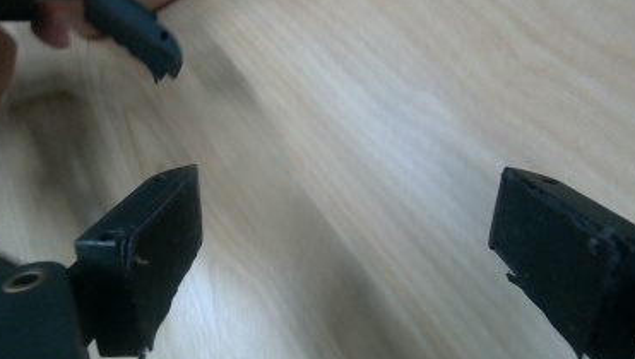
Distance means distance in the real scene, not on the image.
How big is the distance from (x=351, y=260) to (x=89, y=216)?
12.9 centimetres

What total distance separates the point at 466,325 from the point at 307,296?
6.2cm

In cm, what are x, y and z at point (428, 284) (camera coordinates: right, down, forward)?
(4.4, 4.2, 15.0)

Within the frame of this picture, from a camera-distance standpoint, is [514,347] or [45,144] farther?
[45,144]

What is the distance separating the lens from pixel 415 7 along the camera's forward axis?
209 millimetres

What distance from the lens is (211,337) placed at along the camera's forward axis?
15.2 centimetres

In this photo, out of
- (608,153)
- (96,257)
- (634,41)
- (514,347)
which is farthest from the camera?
(634,41)

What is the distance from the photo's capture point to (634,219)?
0.151 meters

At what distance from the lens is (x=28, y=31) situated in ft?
0.787

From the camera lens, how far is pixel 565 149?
0.544ft

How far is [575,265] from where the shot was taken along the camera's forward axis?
7.1 cm

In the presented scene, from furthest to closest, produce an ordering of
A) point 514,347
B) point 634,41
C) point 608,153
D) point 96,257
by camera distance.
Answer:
point 634,41, point 608,153, point 514,347, point 96,257

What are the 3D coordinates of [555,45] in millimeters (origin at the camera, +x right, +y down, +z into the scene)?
(121, -68, 189)

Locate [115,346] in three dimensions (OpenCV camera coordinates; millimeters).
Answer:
(-37, 30, 67)

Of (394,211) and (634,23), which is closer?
(394,211)

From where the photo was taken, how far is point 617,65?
7.07 inches

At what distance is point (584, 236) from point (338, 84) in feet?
0.473

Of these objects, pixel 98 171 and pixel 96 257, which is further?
pixel 98 171

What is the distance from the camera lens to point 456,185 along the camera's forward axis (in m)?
0.165

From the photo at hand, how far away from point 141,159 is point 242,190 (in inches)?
2.33

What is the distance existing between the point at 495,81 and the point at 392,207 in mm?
85

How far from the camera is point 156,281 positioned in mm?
71
